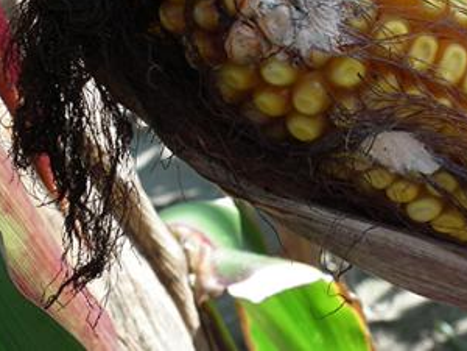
- the white mold patch at column 400, row 153 range from camera: 38 cm.
- pixel column 125, row 78 distance from pixel column 402, row 91: 6 cm.
- depth of pixel column 125, row 78: 37 cm.
- distance between pixel column 445, row 66 and the white mold patch at column 400, row 153: 2 cm.
- pixel column 402, row 91 camera distance: 37 cm.
- pixel column 445, row 66 depth estimate: 37 cm.
- viewer distance to pixel column 366, row 161: 38 cm.
